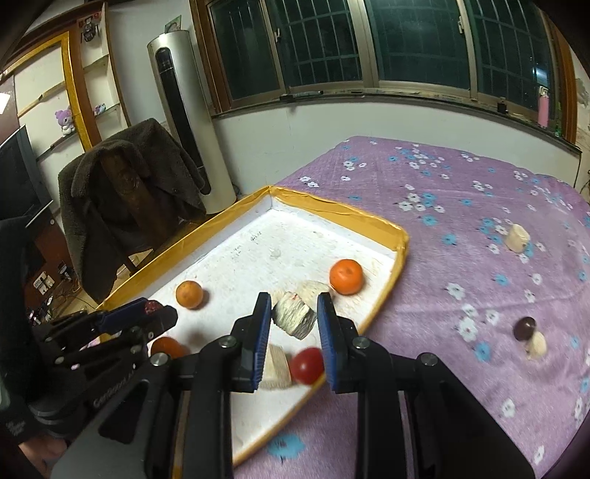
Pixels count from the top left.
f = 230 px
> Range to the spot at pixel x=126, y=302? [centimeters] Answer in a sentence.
I'd estimate 21.4 centimeters.
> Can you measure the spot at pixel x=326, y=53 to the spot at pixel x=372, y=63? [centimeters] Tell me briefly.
About 37.1 centimeters apart.
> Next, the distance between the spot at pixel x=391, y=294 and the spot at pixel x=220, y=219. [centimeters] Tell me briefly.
22.6 centimeters
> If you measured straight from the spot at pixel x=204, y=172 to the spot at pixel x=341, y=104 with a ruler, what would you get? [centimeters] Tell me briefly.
approx 113.0 centimeters
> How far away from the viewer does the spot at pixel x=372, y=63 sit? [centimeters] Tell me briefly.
Roughly 92.7 centimeters.
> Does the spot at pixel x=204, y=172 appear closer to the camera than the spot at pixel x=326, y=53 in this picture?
No
